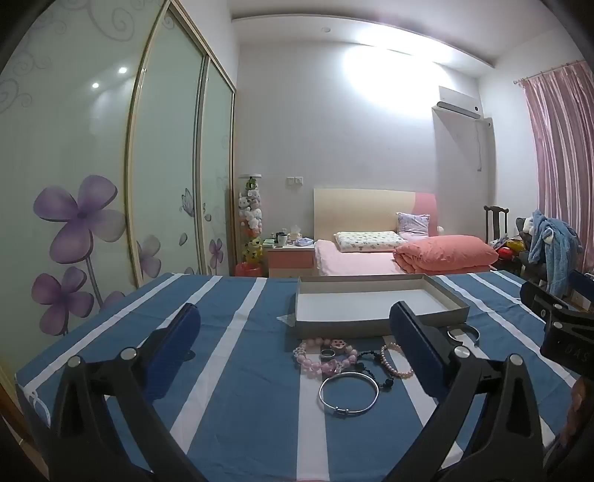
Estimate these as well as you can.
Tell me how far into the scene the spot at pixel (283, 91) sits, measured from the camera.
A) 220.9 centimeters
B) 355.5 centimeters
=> A
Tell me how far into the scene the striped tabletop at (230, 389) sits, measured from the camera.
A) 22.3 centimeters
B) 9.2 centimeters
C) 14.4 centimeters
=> A
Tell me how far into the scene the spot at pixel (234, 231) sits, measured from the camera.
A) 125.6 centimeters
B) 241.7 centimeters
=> B
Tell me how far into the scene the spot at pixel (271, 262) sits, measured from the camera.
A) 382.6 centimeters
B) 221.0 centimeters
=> B
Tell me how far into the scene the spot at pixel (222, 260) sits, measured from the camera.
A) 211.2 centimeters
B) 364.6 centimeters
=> A
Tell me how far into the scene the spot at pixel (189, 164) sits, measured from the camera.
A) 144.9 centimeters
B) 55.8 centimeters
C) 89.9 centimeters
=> A
